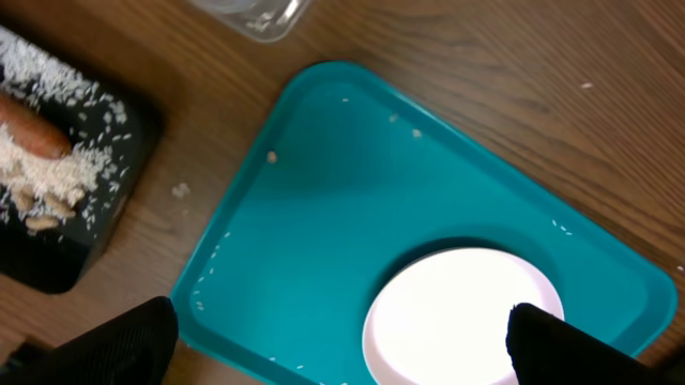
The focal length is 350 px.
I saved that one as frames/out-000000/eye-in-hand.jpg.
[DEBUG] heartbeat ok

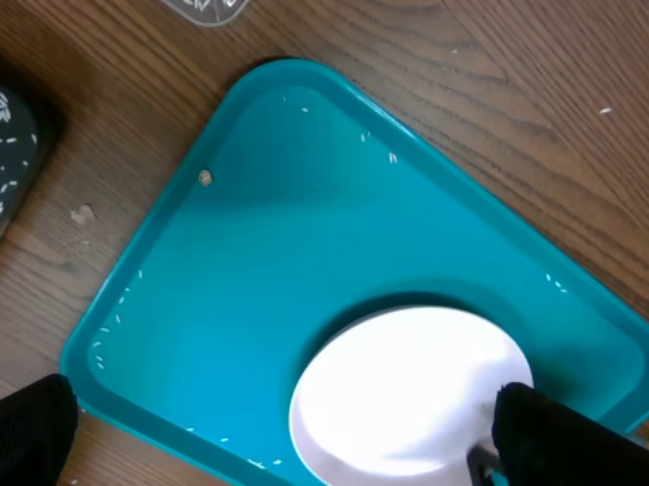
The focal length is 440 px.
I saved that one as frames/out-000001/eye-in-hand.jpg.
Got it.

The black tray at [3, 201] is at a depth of 266 mm.
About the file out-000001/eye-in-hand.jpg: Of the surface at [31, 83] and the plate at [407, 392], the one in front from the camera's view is the surface at [31, 83].
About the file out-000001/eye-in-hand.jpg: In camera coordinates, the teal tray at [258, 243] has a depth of 301 mm.
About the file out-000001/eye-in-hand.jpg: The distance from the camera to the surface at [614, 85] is 295 mm.
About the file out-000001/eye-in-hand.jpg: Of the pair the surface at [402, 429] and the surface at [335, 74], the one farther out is the surface at [402, 429].
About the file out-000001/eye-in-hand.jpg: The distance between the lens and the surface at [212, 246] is 298 mm.
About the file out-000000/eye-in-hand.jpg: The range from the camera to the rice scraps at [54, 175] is 290 mm.
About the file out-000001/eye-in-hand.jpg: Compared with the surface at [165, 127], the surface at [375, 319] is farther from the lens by 54 mm.
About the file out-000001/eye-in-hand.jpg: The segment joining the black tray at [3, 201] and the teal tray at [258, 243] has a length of 168 mm.
